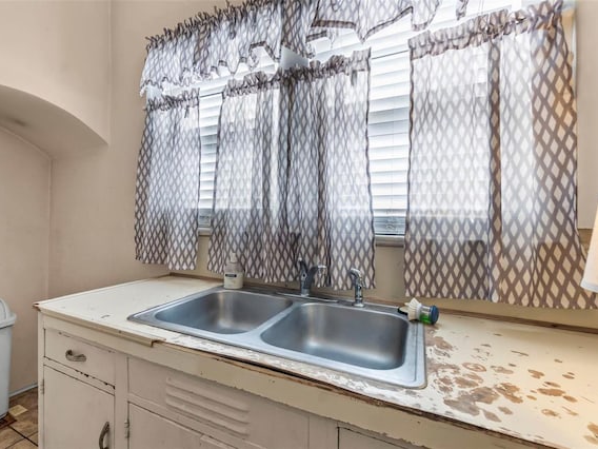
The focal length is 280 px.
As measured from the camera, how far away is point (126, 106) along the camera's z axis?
178 cm

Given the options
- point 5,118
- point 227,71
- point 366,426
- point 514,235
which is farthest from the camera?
point 5,118

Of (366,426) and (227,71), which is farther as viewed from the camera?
(227,71)

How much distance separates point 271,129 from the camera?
1303mm

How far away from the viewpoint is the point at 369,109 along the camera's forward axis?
1.16m

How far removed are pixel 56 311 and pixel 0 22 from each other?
151 cm

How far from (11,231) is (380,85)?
2.60 meters

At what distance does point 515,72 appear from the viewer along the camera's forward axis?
0.96 metres

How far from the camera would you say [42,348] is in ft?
3.52

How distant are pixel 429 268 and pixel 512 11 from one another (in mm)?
917

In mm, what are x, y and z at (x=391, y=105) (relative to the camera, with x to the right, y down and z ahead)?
(378, -491, 1190)

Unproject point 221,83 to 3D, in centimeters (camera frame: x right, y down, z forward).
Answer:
(-43, -78, 154)

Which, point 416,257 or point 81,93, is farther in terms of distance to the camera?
point 81,93

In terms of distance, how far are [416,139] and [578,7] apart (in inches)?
23.4

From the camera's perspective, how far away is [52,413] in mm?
1050

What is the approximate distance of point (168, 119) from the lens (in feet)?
5.14

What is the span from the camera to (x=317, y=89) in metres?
1.22

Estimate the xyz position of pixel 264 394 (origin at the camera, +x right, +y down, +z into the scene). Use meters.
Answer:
(-0.08, 0.40, 0.66)

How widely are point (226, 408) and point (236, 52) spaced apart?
1.46 m

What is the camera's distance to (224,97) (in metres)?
1.43

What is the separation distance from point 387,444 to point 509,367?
1.18ft

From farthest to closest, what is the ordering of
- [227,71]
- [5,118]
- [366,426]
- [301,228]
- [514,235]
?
[5,118] > [227,71] > [301,228] > [514,235] > [366,426]

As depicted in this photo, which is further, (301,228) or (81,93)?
(81,93)
